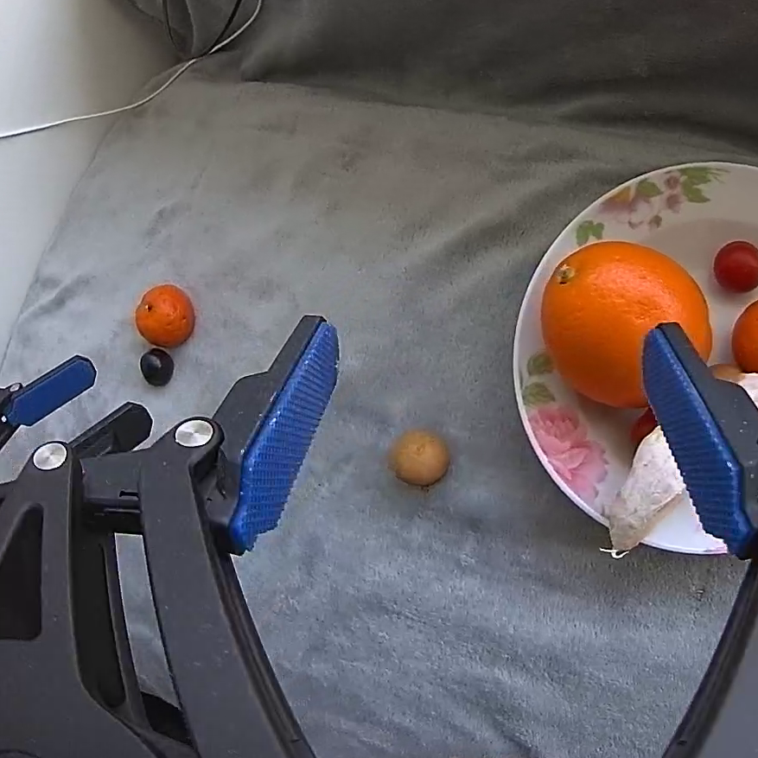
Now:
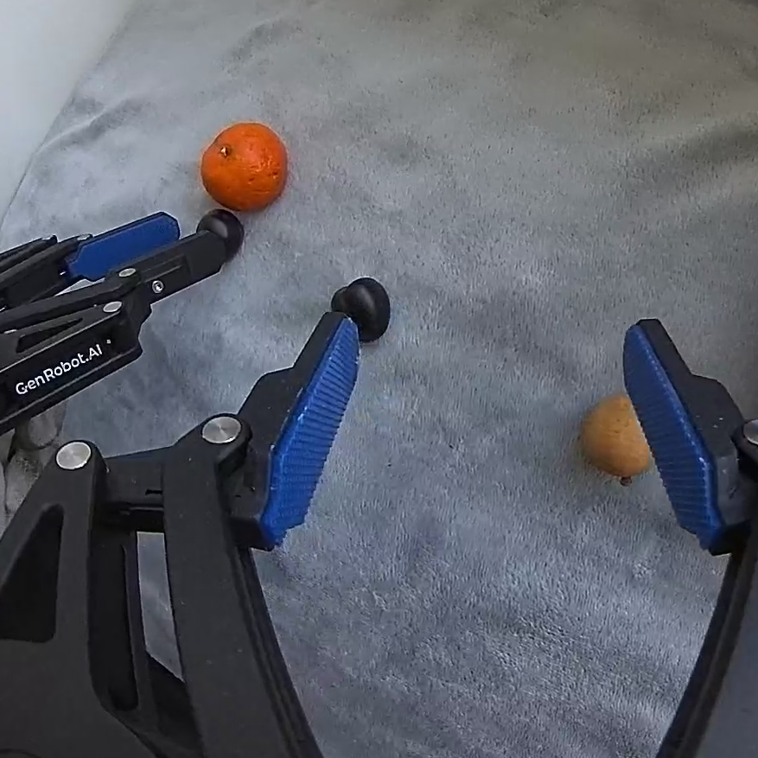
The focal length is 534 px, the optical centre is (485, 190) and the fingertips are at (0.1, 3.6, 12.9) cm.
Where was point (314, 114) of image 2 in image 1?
[206, 271]
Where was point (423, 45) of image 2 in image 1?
[269, 209]
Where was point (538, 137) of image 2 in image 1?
[346, 263]
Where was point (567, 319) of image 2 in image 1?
[378, 385]
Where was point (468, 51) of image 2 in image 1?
[297, 208]
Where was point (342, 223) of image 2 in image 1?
[233, 345]
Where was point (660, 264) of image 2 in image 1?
[436, 337]
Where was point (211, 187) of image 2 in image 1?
[144, 333]
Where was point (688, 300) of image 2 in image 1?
[460, 358]
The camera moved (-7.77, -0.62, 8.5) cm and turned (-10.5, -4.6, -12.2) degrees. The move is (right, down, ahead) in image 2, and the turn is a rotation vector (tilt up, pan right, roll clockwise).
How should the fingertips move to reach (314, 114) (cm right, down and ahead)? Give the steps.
Same point in image 1: (206, 271)
Lens distortion: too large to triangulate
Depth ~ 24.3 cm
Right of the camera ~ -8.2 cm
Down from the camera ~ -3.6 cm
From the fingertips = (right, down, depth) - fingertips = (-8.2, -3.6, 24.3) - (0.1, 3.6, 12.9) = (-8.3, -7.2, 11.4) cm
Between the fingers? no
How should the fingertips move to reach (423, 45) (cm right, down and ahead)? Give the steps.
Same point in image 1: (269, 209)
Lens distortion: too large to triangulate
Depth ~ 24.5 cm
Right of the camera ~ -3.0 cm
Down from the camera ~ -6.9 cm
From the fingertips = (right, down, depth) - fingertips = (-3.0, -6.9, 24.5) - (0.1, 3.6, 12.9) = (-3.1, -10.5, 11.6) cm
Between the fingers? no
